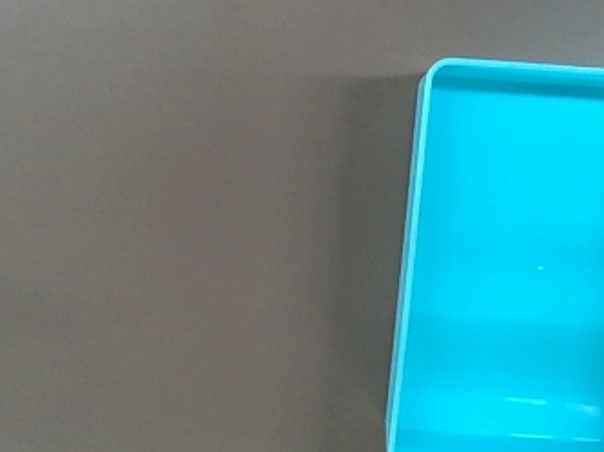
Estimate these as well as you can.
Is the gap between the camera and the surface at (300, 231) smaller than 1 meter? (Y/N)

Y

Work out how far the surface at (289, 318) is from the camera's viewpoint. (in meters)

0.580 meters

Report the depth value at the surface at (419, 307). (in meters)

0.575 meters

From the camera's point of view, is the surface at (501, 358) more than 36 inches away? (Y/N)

N

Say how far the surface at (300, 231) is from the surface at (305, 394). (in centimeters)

14.2 centimeters

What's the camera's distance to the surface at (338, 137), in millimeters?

547 millimeters

